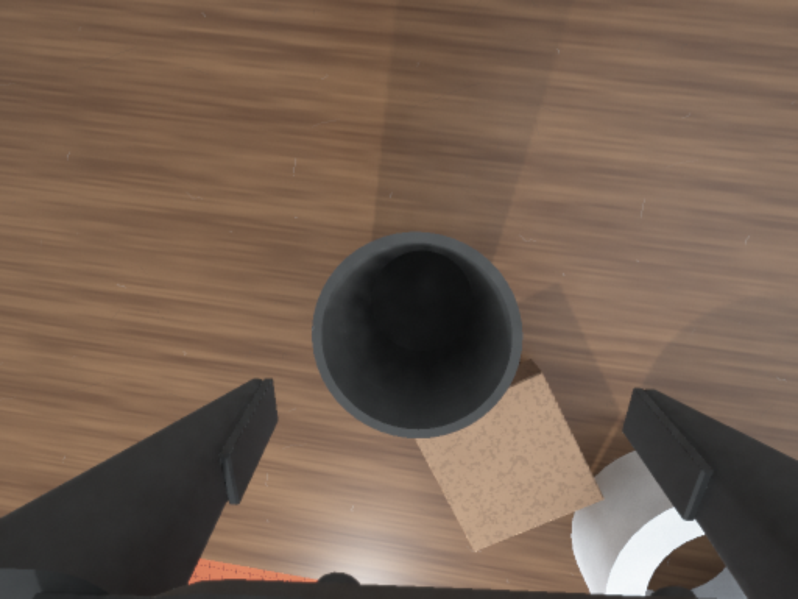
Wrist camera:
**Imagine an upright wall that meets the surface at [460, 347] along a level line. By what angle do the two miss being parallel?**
4°

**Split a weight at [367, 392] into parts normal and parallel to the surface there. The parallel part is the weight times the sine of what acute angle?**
89°

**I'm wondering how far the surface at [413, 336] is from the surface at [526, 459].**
8.8 cm

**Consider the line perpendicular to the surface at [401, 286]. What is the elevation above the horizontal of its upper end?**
90°

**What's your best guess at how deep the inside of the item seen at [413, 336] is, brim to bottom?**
9.3 cm

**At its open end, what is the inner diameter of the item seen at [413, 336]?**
6.5 cm

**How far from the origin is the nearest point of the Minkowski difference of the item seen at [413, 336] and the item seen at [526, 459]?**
2.4 cm

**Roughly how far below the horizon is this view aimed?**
81°

